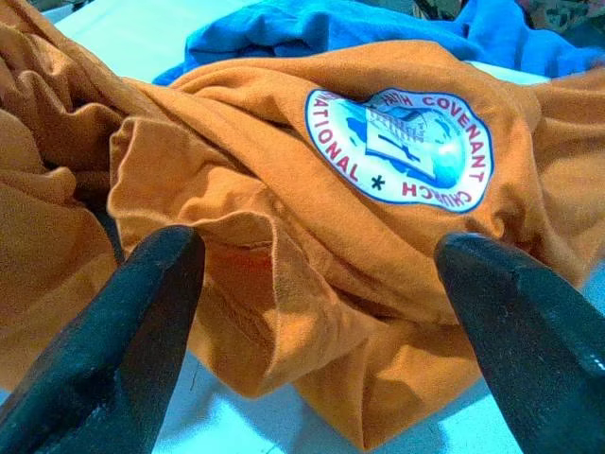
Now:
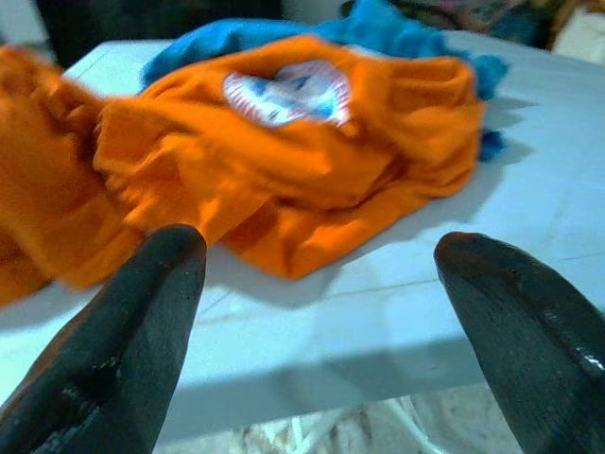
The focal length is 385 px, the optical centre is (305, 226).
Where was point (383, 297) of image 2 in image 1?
out of view
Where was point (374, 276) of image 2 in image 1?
out of view
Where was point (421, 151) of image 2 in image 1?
[569, 263]
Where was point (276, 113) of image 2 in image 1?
[384, 179]
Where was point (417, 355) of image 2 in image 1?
out of view
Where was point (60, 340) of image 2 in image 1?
on the gripper
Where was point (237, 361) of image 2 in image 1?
out of view
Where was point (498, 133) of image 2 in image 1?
out of view
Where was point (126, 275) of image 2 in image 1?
on the gripper
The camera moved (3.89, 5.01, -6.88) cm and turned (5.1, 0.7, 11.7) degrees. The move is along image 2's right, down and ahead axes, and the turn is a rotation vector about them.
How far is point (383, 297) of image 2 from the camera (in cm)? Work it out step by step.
Match in image 1: out of view, so can't triangulate
Estimated depth: about 18.0 cm
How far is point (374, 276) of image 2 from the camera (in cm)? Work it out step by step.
Match in image 1: out of view, so can't triangulate
Estimated depth: about 19.1 cm
